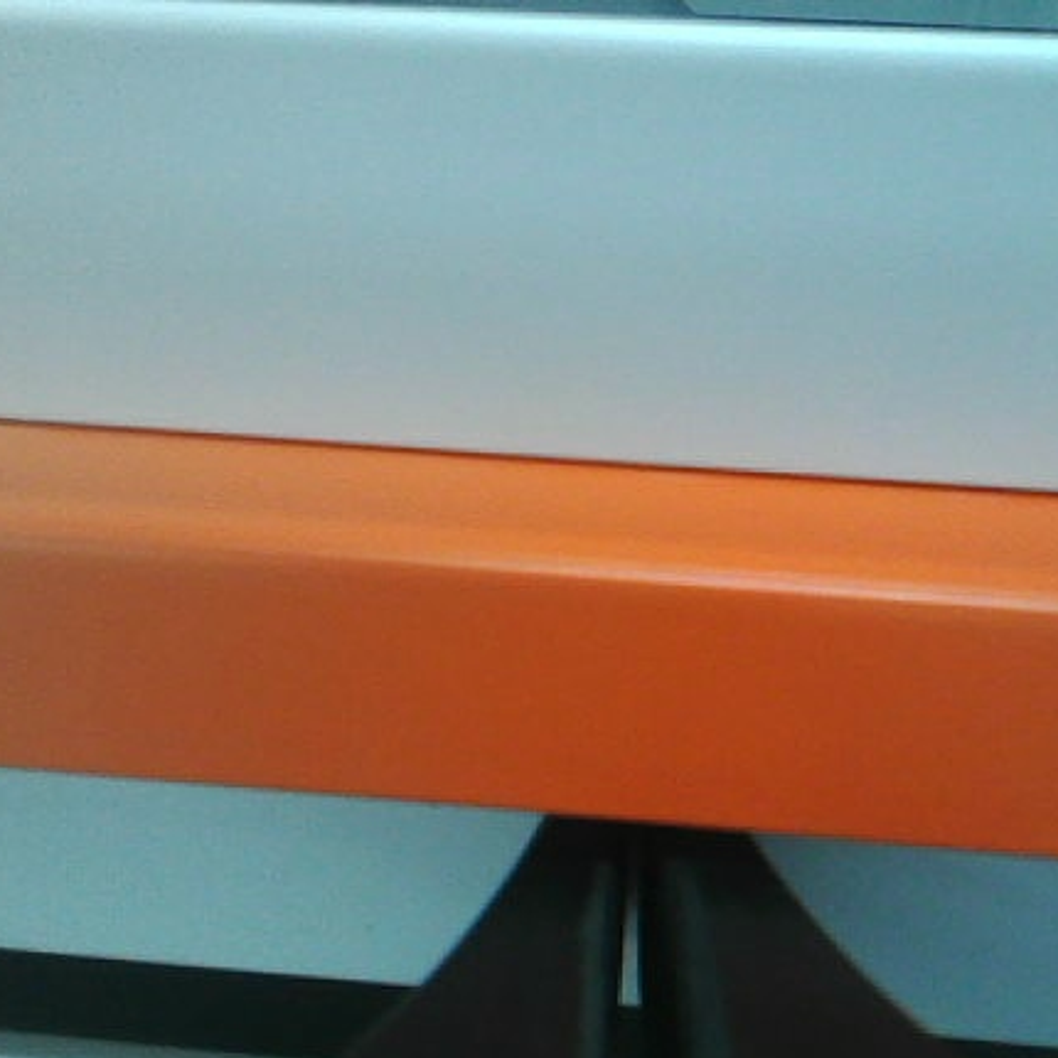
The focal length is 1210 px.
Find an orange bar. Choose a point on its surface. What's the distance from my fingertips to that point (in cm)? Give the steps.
Where the fingertips would meet: pixel (640, 856), depth ≈ 12.0 cm
Orange bar: pixel (936, 665), depth ≈ 8.5 cm
Forward = object depth - fingertip depth = 8.5 - 12.0 = -3.5 cm
Right of the fingertips ≈ 2.1 cm
Down from the fingertips ≈ -2.2 cm
Total distance = sqrt(forward^2 + right^2 + down^2) = sqrt((-3.5)^2 + 2.1^2 + (-2.2)^2) = 4.6 cm
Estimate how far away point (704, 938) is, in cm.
8.6
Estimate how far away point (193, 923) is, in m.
0.171
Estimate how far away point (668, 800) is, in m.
0.092
